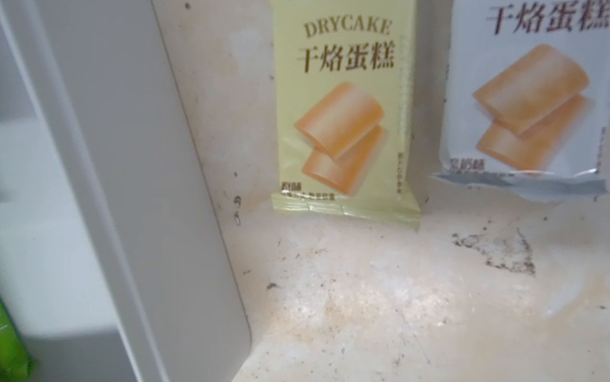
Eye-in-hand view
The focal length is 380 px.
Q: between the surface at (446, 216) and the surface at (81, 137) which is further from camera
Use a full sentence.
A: For the surface at (446, 216) versus the surface at (81, 137), the deeper object is the surface at (446, 216).
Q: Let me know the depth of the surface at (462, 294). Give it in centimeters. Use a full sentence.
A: Along the camera's viewing axis, the surface at (462, 294) is 13.8 centimeters out.
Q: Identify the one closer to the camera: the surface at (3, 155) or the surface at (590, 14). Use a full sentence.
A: Of the surface at (3, 155) and the surface at (590, 14), the lower depth value goes to the surface at (590, 14).
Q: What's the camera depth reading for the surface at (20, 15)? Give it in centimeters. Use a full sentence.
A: The surface at (20, 15) is at a depth of 9.5 centimeters.
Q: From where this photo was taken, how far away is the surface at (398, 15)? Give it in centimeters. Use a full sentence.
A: The surface at (398, 15) lies at roughly 11.3 centimeters from the camera.
